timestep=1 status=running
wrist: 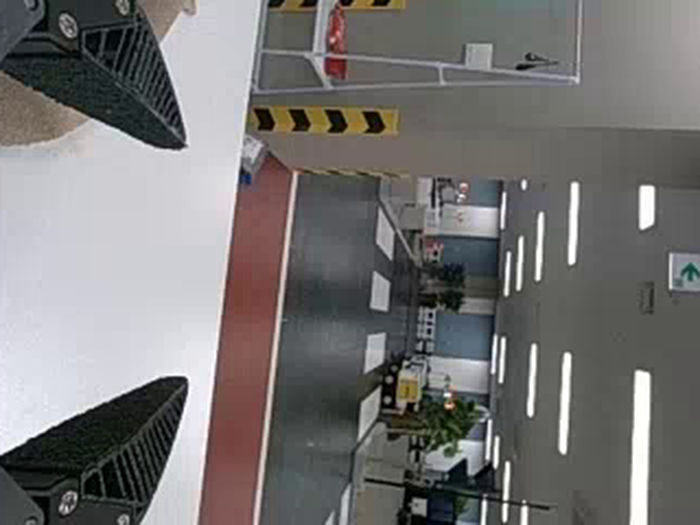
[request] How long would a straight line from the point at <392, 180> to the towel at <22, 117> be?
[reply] 7.06 m
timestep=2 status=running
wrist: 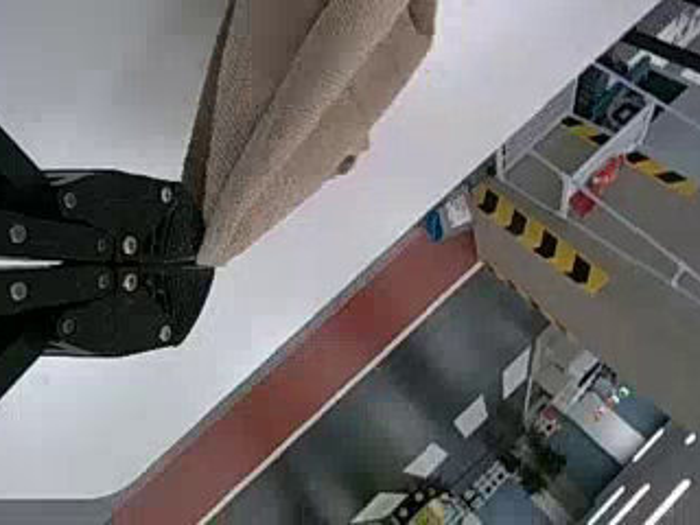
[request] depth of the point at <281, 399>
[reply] 2.64 m
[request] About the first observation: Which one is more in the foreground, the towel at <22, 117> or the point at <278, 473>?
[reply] the towel at <22, 117>
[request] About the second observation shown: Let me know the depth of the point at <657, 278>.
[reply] 1.97 m
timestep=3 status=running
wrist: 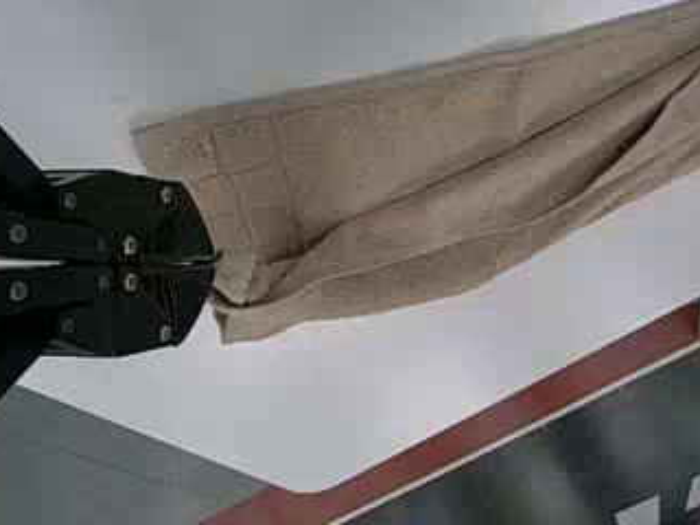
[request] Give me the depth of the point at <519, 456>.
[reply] 3.17 m
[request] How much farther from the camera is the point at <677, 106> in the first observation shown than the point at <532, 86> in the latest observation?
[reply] 1.73 m
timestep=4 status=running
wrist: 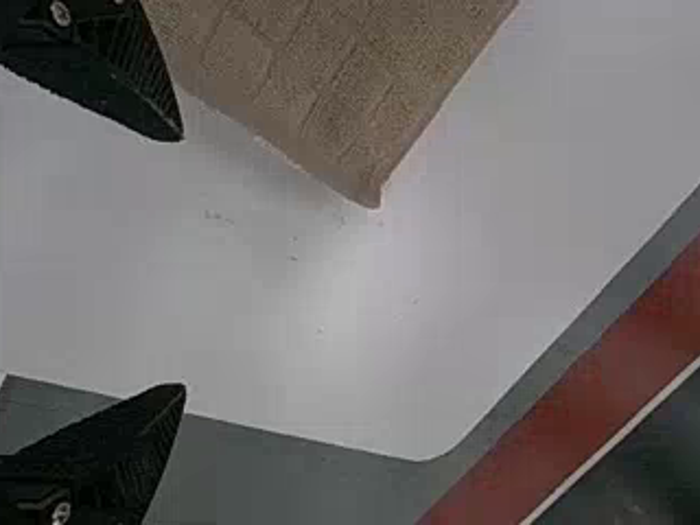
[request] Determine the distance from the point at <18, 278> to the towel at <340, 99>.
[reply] 0.18 m
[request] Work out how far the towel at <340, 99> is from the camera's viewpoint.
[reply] 0.24 m
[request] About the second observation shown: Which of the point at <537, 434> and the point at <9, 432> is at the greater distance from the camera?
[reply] the point at <537, 434>
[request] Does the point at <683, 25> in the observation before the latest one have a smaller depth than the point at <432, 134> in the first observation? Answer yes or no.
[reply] yes
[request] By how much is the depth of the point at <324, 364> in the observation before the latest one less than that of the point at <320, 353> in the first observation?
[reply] 3.96 m
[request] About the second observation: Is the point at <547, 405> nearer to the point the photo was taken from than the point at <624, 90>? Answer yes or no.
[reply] no
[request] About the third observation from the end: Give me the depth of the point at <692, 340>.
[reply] 1.84 m
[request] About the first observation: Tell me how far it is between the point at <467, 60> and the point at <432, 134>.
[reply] 0.38 m
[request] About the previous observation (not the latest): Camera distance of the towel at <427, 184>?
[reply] 0.31 m
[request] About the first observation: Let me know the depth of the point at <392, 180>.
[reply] 7.25 m
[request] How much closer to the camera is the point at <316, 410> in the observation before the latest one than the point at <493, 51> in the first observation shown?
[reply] 1.75 m
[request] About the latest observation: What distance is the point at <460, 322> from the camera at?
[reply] 0.37 m
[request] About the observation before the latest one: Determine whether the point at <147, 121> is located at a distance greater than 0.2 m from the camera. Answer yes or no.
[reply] yes
